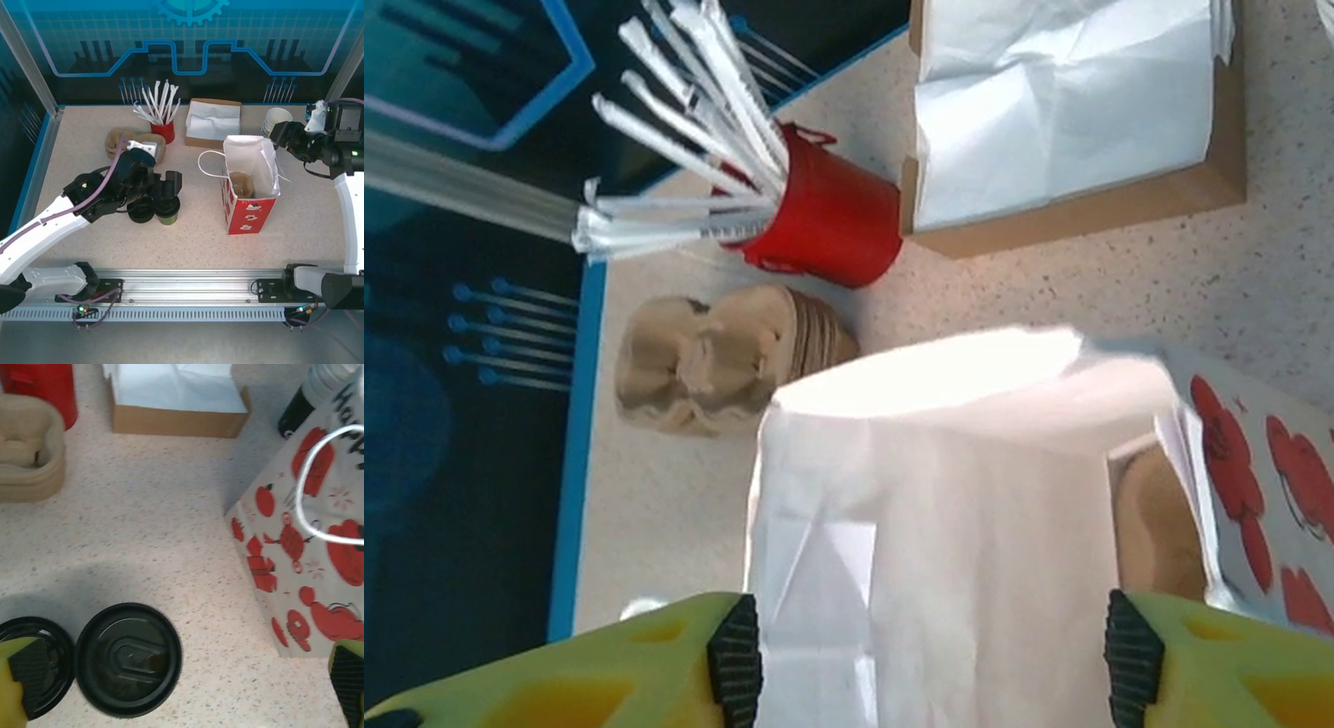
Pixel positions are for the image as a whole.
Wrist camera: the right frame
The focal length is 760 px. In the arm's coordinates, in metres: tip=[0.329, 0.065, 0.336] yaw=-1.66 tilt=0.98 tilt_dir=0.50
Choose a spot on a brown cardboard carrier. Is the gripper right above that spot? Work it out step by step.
Brown cardboard carrier: pixel (1162, 523)
Where the gripper would land: (1326, 599)
Error right in the picture ≈ -0.095 m
Error up in the picture ≈ 0.034 m
Picture right, in the arm's axes = (cos(yaw), sin(yaw)) = (cos(-1.66), sin(-1.66)) = (-0.089, -0.996)
Picture up, in the arm's axes = (-sin(yaw), cos(yaw)) = (0.996, -0.089)
Move = error right × picture right + error up × picture up = -0.095 × (-0.089, -0.996) + 0.034 × (0.996, -0.089) = (0.042, 0.092) m
Target = tip + move = (0.329, 0.065) + (0.042, 0.092) = (0.371, 0.157) m
Length of the move = √(0.042² + 0.092²) = 0.101 m
Lined up (within 0.02 m)? 0.101 ≥ 0.02, so no
